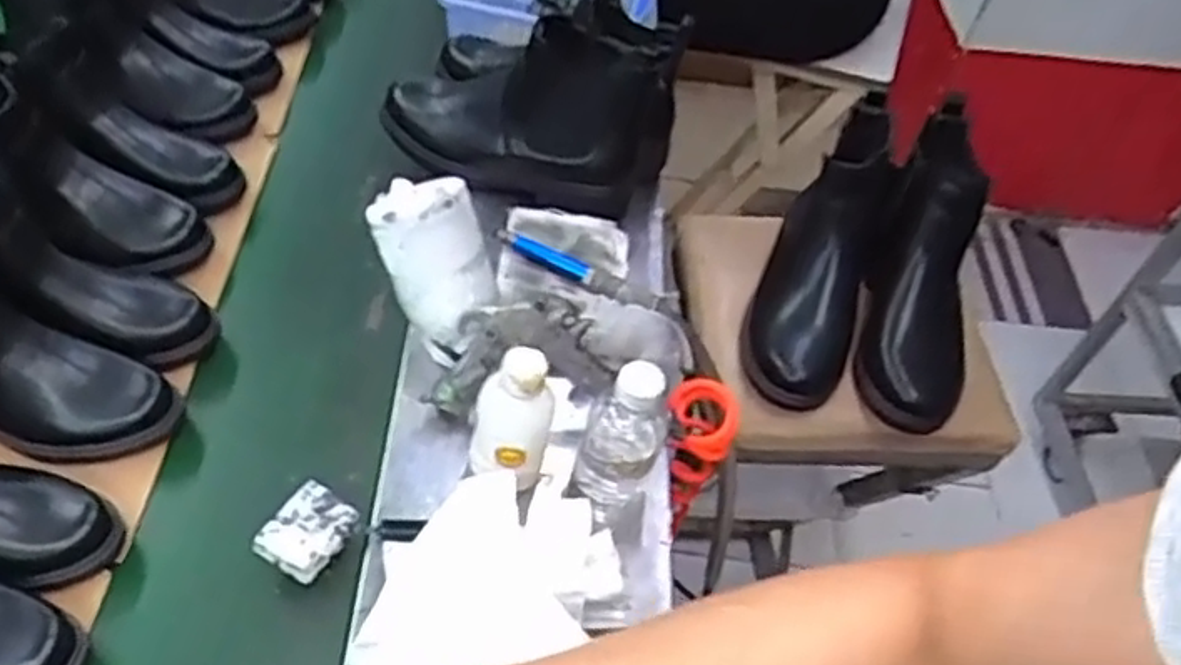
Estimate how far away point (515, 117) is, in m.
0.86
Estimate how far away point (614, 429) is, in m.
0.69
